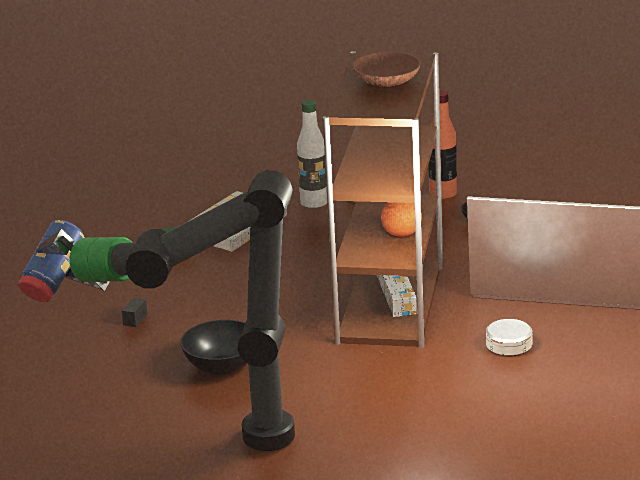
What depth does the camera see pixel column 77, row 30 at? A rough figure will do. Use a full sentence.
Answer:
The photo places pixel column 77, row 30 at a depth of 17 ft.
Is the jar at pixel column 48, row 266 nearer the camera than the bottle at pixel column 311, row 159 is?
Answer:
Yes.
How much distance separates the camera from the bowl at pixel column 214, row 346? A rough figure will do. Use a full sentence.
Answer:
The distance from the camera to the bowl at pixel column 214, row 346 is 11 ft.
